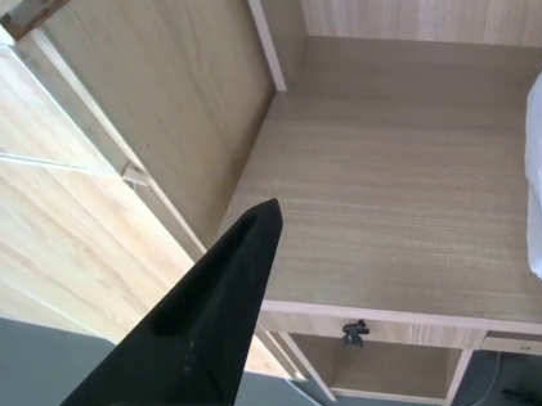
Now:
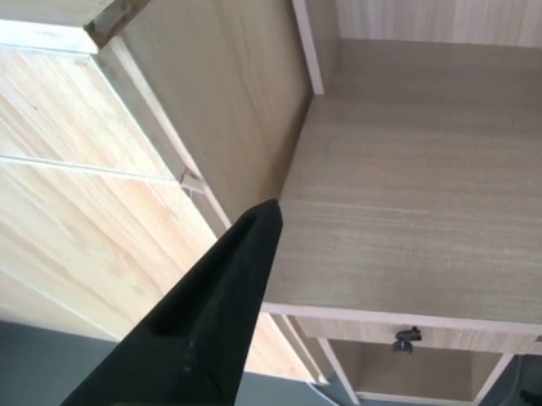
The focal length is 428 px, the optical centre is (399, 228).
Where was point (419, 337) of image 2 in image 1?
[366, 330]
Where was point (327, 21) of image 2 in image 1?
[290, 18]
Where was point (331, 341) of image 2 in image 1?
[292, 335]
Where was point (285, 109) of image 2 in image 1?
[243, 105]
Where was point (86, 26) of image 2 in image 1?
[0, 18]
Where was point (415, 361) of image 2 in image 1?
[388, 358]
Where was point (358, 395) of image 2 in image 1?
[334, 391]
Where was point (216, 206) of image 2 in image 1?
[164, 198]
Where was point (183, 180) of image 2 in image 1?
[125, 172]
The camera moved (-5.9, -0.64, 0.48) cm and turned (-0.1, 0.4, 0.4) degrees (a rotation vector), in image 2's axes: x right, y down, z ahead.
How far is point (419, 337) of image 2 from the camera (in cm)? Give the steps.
In image 1: (366, 330)
Lens distortion: small
Without the rotation = (366, 330) rotated by (0.1, -0.4, -0.4) degrees = (364, 330)
Shift in x = 364 − 419 = -55 px
Pixels from centre = 364 − 399 = -35 px
Depth = (focal length × move right − pixels from centre × move ahead) / shift = (428 × (-5.9) − (-35) × 0.48) / (-55) = (-2525.2 − (-16.8)) / (-55) = -2508.4 / (-55) = 45.6 cm
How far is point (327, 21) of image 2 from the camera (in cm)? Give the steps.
In image 1: (290, 18)
Lens distortion: small
Without the rotation = (290, 18) rotated by (0.1, -0.4, -0.4) degrees = (285, 17)
Shift in x = 285 − 327 = -42 px
Pixels from centre = 285 − 399 = -114 px
Depth = (focal length × move right − pixels from centre × move ahead) / shift = (428 × (-5.9) − (-114) × 0.48) / (-42) = (-2525.2 − (-54.72)) / (-42) = -2470.48 / (-42) = 58.8 cm
